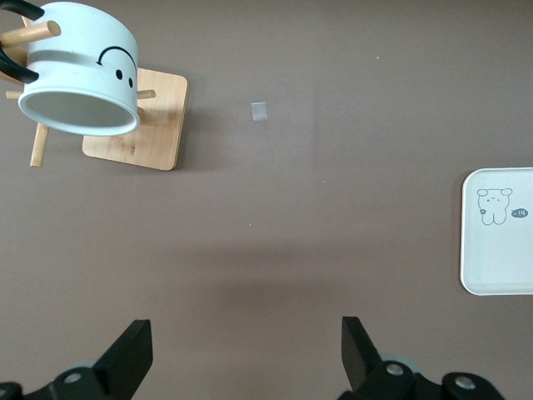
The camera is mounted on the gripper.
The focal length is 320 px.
If you counted objects on each side of the photo's vertical midline, which side's count, right or left, would leave out the white cup at pixel <92, 45>?
(A) left
(B) right
=> (B) right
If the white cup at pixel <92, 45> slid straight toward the gripper, which way would it move across this image, left or right?
(A) left
(B) right
=> (B) right
